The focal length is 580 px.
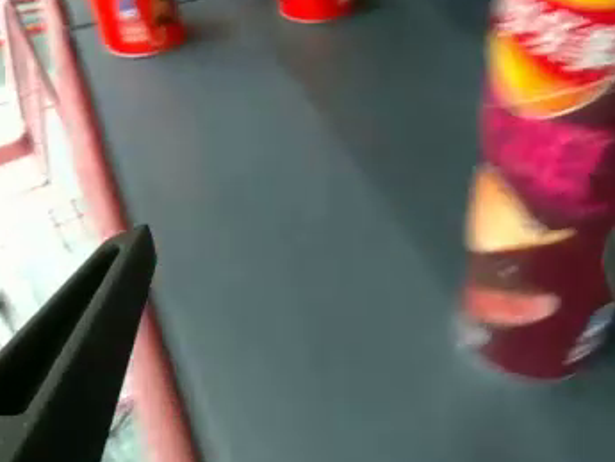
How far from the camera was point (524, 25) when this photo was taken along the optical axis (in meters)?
0.150

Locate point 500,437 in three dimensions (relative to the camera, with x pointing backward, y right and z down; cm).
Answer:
(-23.6, 8.0, 8.6)

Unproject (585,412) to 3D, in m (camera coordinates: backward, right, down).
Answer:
(-0.242, 0.119, 0.078)

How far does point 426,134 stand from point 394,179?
0.048 meters

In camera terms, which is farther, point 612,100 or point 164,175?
point 164,175

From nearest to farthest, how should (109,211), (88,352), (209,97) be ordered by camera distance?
(88,352), (109,211), (209,97)

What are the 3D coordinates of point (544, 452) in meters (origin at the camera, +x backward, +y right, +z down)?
(-0.231, 0.097, 0.090)

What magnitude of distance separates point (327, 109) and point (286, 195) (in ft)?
0.286

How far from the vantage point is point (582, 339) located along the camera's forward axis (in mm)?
229

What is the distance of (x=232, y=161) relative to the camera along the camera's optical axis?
0.365 m

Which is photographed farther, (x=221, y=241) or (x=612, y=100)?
(x=221, y=241)

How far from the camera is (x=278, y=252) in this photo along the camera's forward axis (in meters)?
0.311

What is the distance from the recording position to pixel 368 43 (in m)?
0.457

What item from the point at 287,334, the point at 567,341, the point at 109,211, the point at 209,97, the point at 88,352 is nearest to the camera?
the point at 88,352

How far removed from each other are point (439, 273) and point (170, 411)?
146 mm

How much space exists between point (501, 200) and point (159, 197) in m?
0.212

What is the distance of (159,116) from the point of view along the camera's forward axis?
0.400 m

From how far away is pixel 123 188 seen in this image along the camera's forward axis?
35.1 cm

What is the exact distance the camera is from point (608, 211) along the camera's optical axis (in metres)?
0.173

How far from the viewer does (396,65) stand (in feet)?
1.429

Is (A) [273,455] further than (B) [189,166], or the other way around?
(B) [189,166]

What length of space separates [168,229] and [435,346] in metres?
0.157

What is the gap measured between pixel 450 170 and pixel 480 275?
0.137 metres
